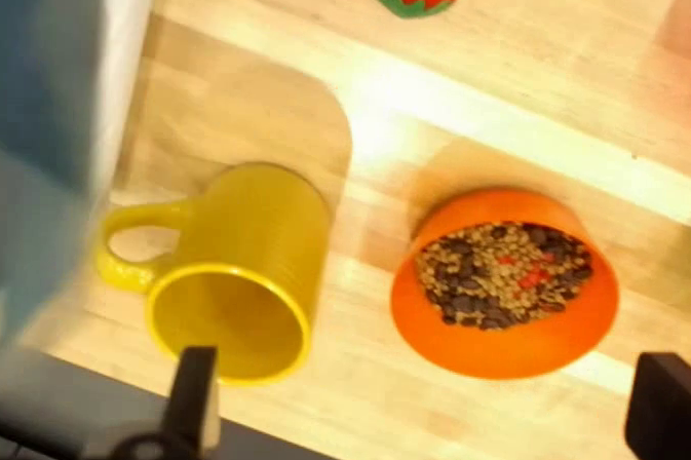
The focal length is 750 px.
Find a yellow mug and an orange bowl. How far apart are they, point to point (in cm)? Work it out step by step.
Yellow mug: pixel (242, 313), depth ≈ 42.6 cm
Orange bowl: pixel (516, 352), depth ≈ 45.4 cm
Offset across the image ≈ 16.5 cm
Depth offset = 45.4 - 42.6 = 2.8 cm
Straight-line distance = sqrt(offset across the image^2 + depth offset^2) = sqrt(16.5^2 + 2.8^2) = 16.7 cm
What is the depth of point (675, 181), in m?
0.40
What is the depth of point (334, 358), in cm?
53.5
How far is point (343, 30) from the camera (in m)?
0.38
